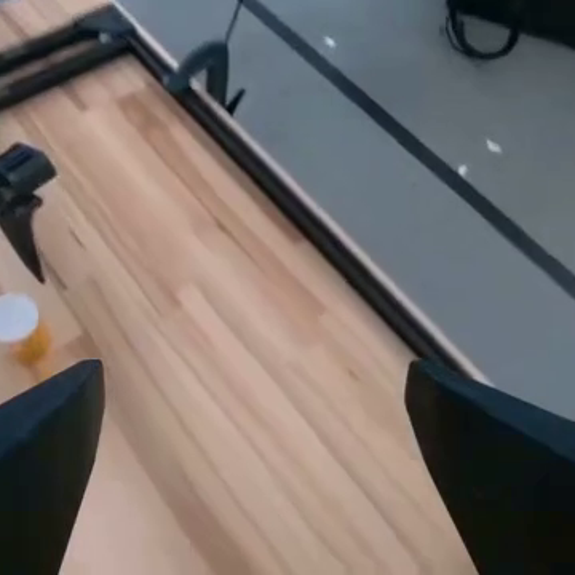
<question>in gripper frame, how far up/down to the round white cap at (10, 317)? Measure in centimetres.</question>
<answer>12.0 down</answer>
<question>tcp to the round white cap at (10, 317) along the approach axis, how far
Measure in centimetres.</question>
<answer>30.9</answer>
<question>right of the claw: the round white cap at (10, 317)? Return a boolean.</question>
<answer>false</answer>
